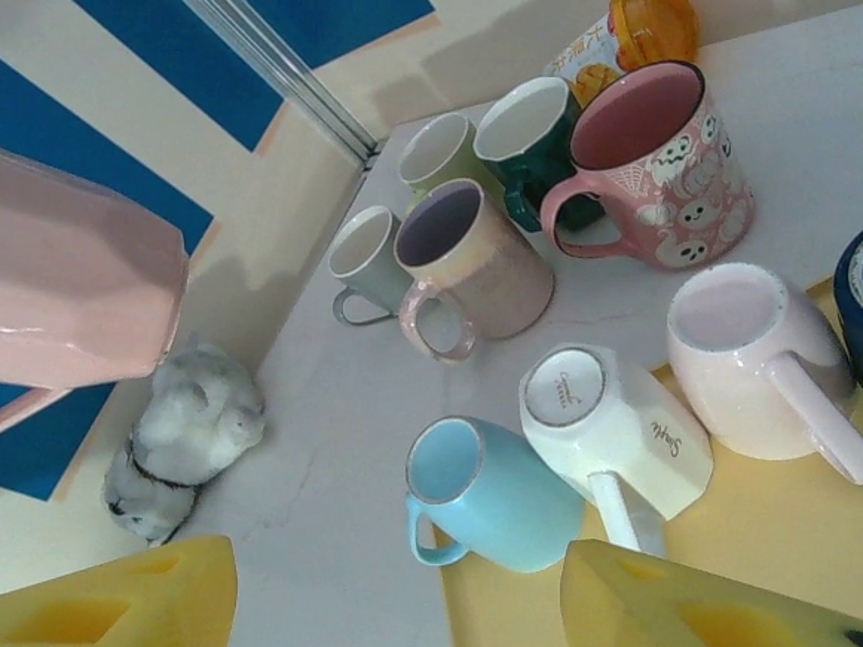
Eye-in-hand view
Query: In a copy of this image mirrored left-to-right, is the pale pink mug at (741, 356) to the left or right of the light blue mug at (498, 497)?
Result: left
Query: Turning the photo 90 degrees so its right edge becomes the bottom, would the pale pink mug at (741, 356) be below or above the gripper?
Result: below
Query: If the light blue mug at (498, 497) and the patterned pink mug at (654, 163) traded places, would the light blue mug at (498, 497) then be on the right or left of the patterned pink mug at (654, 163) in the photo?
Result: right
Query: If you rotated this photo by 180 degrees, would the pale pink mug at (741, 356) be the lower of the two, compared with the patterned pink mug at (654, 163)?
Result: no
